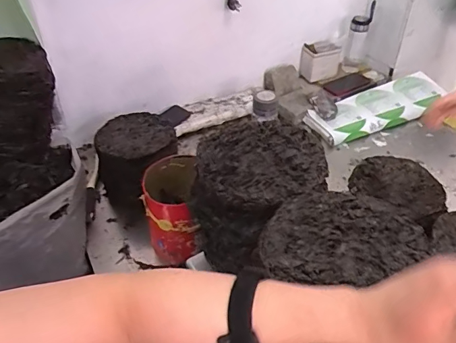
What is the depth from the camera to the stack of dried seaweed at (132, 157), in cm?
107.9
